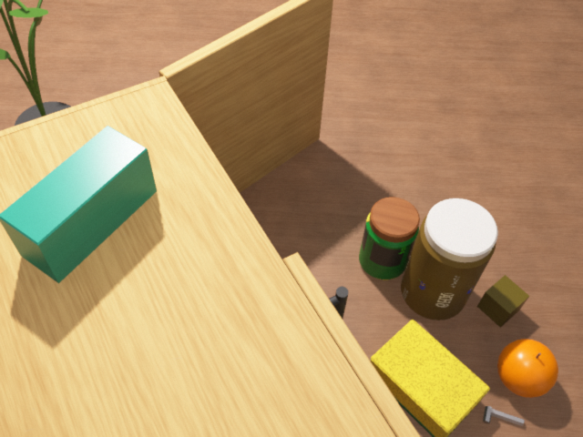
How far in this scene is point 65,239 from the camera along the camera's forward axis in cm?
46.5

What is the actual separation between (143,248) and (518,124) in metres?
0.675

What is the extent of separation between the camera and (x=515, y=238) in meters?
0.842

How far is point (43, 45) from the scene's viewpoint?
1.036 m

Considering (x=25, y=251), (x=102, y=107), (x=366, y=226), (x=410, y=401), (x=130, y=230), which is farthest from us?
(x=366, y=226)

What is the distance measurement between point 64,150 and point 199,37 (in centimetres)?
55.2

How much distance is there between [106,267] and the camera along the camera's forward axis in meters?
0.497

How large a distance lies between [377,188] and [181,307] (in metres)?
0.466

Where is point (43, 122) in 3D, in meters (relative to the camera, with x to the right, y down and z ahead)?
(-0.230, -0.089, 0.585)

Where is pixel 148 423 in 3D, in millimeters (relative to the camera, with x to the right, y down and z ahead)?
(-97, 139, 427)

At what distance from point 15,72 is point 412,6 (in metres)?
0.681

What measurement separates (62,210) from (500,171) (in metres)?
0.653

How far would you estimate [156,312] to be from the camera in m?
0.476

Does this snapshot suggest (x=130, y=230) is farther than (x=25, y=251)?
Yes

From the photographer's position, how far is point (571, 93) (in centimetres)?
101.0

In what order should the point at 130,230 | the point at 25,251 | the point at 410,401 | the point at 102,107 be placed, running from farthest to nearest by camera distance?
the point at 410,401 > the point at 102,107 > the point at 130,230 > the point at 25,251

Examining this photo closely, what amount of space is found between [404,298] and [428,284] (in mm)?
70

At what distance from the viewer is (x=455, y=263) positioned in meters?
0.662

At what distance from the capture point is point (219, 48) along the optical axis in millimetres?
653

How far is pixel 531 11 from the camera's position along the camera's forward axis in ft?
3.711

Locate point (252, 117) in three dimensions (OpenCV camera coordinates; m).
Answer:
(-0.048, -0.124, 0.775)
